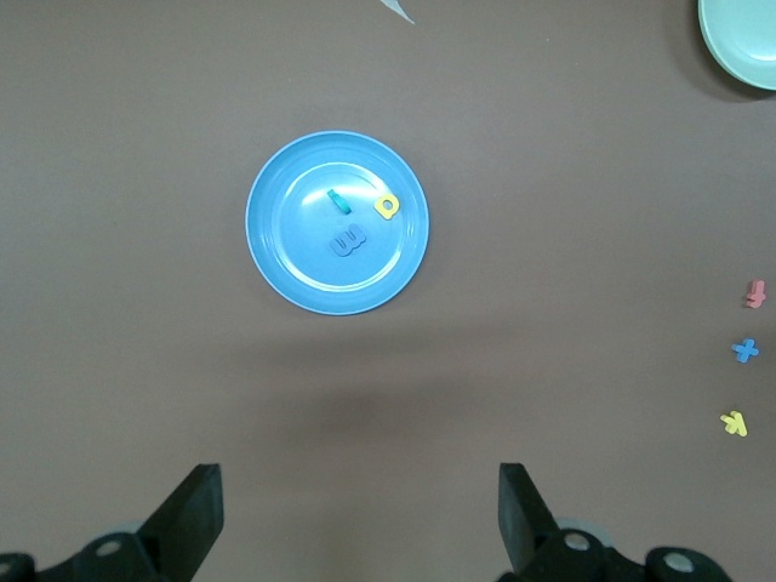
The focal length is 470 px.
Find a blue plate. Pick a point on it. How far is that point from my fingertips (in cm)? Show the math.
Where the fingertips would meet: pixel (362, 474), depth ≈ 16.4 cm
Blue plate: pixel (337, 211), depth ≈ 52.1 cm
Ahead = object depth − fingertip depth = 52.1 − 16.4 = 35.7 cm
Right of the fingertips ≈ -5.0 cm
Down from the fingertips ≈ -15.6 cm
Straight-line distance = √(ahead² + right² + down²) = √(35.7² + (-5.0)² + (-15.6)²) = 39.3 cm
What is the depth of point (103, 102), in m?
0.501
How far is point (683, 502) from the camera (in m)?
0.596
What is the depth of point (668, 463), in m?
0.588
